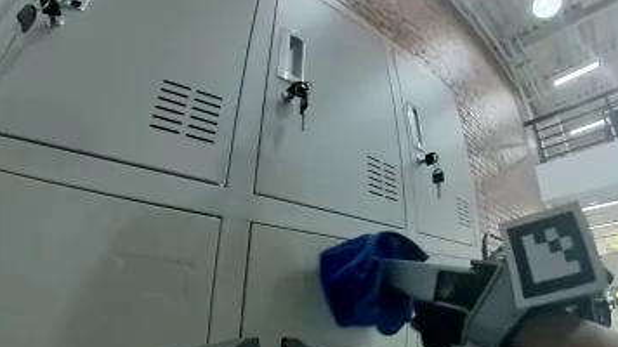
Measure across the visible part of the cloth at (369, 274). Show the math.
True size ≈ 9.6 cm
Edge pixels: (360, 327), (378, 231)
Size in pixels = √((378 − 360)² + (327 − 231)²) = 98 px
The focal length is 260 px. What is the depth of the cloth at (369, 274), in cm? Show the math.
Distance from the camera = focal length × true size / size in pixels = 260 × 9.6 / 98 = 25.5 cm
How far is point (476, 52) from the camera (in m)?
2.601
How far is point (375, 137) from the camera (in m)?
0.391
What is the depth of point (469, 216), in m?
0.508
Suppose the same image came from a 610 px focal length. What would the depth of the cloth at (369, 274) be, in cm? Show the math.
Distance from the camera = focal length × true size / size in pixels = 610 × 9.6 / 98 = 59.8 cm
